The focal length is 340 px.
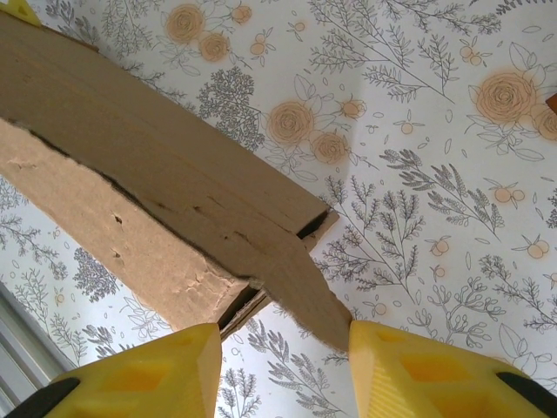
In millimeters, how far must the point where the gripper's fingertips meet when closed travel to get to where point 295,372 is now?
214

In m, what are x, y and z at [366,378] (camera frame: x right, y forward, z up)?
(0.020, 0.078, -0.039)

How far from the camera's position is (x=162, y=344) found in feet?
0.254

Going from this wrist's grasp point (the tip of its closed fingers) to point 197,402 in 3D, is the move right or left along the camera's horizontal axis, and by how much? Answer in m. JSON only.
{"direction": "left", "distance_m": 0.019}

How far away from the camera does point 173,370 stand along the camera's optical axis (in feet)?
0.222

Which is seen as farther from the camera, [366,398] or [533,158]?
[533,158]

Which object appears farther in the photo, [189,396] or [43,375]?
[43,375]

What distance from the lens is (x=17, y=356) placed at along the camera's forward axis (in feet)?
1.101

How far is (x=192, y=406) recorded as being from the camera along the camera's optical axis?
6.7 centimetres

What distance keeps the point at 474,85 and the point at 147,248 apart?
0.902ft

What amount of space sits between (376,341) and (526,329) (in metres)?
0.246

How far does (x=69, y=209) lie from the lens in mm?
146

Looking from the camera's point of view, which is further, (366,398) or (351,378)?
(351,378)

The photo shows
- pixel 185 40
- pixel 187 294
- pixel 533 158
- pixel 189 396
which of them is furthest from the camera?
pixel 185 40

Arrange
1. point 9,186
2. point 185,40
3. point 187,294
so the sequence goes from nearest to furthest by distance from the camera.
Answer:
point 187,294
point 185,40
point 9,186

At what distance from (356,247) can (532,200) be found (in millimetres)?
137

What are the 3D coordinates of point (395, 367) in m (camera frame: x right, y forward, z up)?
(0.022, 0.066, -0.031)

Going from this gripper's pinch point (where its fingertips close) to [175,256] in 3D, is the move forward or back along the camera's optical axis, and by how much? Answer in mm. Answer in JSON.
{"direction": "forward", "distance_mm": 32}

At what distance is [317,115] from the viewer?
0.964 ft

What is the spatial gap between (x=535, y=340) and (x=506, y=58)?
218 millimetres

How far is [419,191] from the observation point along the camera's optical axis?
10.76 inches

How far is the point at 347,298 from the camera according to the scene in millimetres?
278

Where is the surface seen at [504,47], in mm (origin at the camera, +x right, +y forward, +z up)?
(178, 268, 129)

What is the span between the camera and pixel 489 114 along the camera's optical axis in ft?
0.876

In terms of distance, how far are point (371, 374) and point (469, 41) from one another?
0.971 feet

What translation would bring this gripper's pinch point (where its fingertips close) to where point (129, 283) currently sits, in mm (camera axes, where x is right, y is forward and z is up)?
(-66, 51, 4)

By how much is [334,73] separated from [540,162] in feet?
0.579
